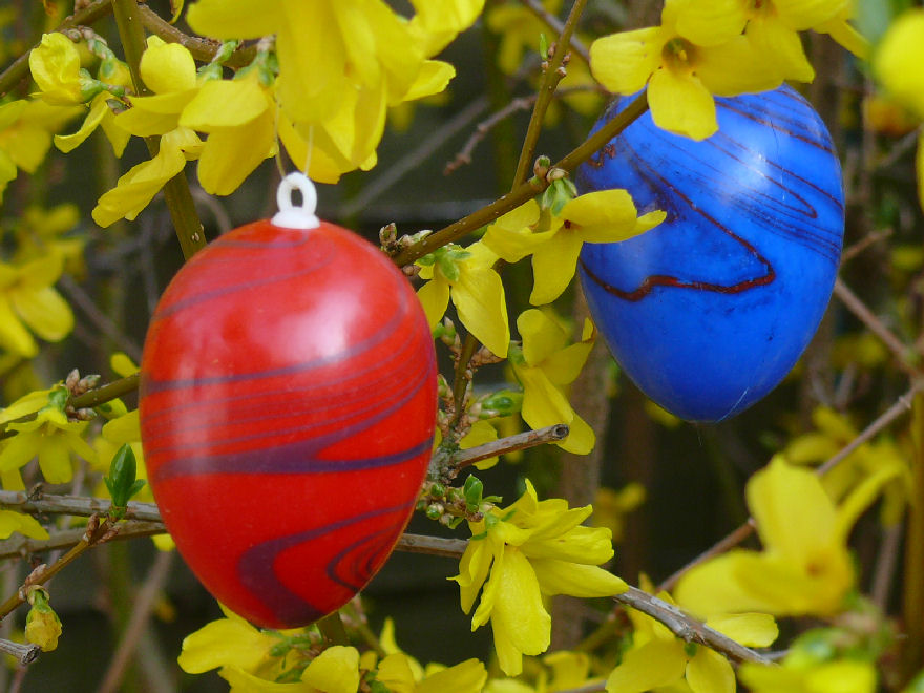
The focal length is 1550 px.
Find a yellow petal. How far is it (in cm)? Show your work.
Location: (518, 614)
Edge pixels: (516, 549), (519, 673)
Apparent size = √((519 − 516)² + (673 − 549)²) = 124 px
True size ≈ 2.0 cm
Distance from the camera = focal length × true size / apparent size = 1550 × 2.0 / 124 = 25.0 cm
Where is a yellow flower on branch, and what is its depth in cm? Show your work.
Location: (786, 551)
Edge pixels: (694, 612), (885, 478)
Apparent size = √((885 − 694)² + (612 − 478)²) = 233 px
True size ≈ 2.7 cm
Distance from the camera = focal length × true size / apparent size = 1550 × 2.7 / 233 = 18.0 cm
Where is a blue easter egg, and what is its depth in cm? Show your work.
Location: (718, 253)
Edge pixels: (671, 411), (765, 92)
Apparent size = √((765 − 671)² + (411 − 92)²) = 333 px
True size ≈ 5.8 cm
Distance from the camera = focal length × true size / apparent size = 1550 × 5.8 / 333 = 27.0 cm
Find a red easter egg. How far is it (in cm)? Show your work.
Location: (288, 416)
Edge pixels: (278, 627), (294, 230)
Apparent size = √((294 − 278)² + (627 − 230)²) = 397 px
True size ≈ 5.6 cm
Distance from the camera = focal length × true size / apparent size = 1550 × 5.6 / 397 = 21.9 cm
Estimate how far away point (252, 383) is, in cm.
21.5
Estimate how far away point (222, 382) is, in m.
0.216
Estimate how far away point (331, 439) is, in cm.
21.7
